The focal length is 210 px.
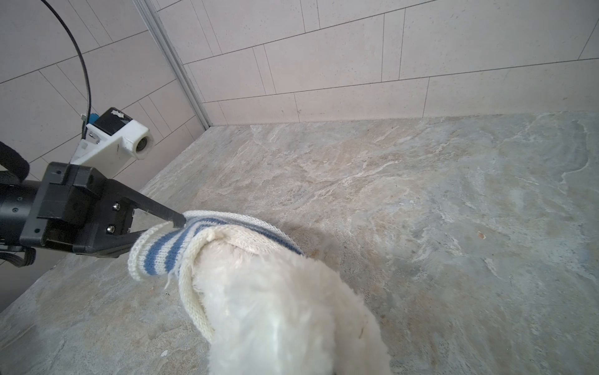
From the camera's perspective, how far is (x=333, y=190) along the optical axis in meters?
0.402

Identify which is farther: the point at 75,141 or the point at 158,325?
the point at 75,141

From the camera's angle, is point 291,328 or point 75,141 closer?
point 291,328

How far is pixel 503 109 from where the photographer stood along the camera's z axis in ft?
1.427

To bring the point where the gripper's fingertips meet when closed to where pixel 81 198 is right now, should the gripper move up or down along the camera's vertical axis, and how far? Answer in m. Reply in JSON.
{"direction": "up", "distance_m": 0.054}

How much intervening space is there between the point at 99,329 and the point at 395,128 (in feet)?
2.179

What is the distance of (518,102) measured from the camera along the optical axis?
422 mm

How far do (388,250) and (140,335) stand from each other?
375 mm

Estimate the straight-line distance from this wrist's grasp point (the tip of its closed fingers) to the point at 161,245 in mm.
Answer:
143

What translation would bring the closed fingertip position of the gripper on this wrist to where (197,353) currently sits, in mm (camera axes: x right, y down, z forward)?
(-116, 131, 177)

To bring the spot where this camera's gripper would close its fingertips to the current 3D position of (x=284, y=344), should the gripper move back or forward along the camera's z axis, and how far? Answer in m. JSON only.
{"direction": "back", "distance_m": 0.024}

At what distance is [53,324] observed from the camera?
36.4cm

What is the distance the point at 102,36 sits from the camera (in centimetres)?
56.0

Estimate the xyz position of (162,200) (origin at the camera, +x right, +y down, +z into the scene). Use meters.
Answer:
(-0.321, -0.003, 0.539)

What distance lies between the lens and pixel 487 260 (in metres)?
0.255

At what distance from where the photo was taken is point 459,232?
0.942 feet

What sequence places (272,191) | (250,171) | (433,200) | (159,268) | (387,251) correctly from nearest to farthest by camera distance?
(159,268) → (387,251) → (433,200) → (272,191) → (250,171)

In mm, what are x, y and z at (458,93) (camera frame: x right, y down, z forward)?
(367, -218, 455)

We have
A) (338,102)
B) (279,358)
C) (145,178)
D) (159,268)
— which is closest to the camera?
(279,358)

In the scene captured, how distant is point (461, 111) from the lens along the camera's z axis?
471 mm

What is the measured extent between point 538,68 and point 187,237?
0.627 m

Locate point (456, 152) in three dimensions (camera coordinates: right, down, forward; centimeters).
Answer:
(30.9, -8.5, 38.6)

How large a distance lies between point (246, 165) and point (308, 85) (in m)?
0.270

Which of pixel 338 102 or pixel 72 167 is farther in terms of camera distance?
pixel 338 102

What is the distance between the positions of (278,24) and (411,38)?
30.4 centimetres

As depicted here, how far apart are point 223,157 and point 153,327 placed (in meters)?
0.416

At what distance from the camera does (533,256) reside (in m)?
0.246
